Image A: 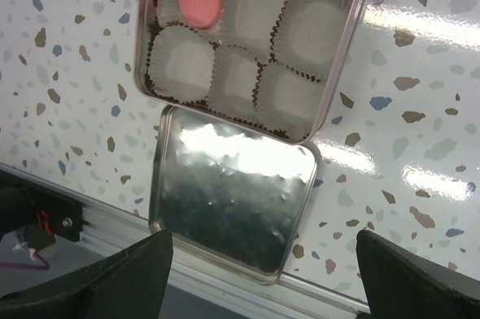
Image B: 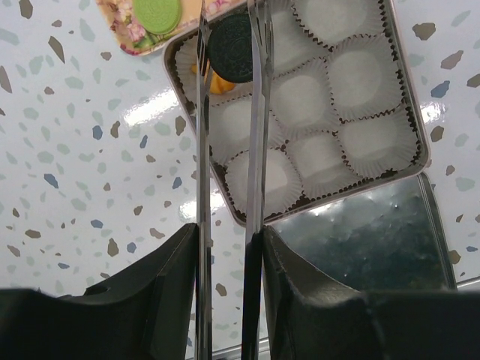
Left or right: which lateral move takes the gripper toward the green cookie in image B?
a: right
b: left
b
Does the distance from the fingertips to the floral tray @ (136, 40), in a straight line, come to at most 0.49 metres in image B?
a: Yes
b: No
a
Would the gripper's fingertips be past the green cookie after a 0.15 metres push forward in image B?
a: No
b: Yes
a
